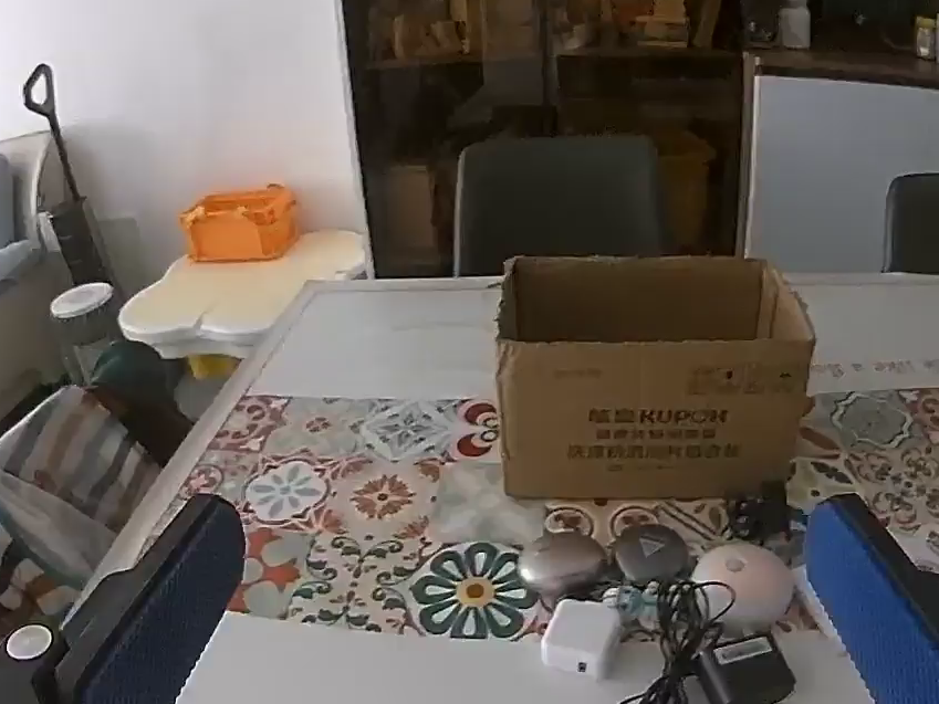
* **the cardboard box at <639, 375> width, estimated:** 8.9 in
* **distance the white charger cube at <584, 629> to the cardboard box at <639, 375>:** 7.0 in
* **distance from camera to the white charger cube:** 15.5 in
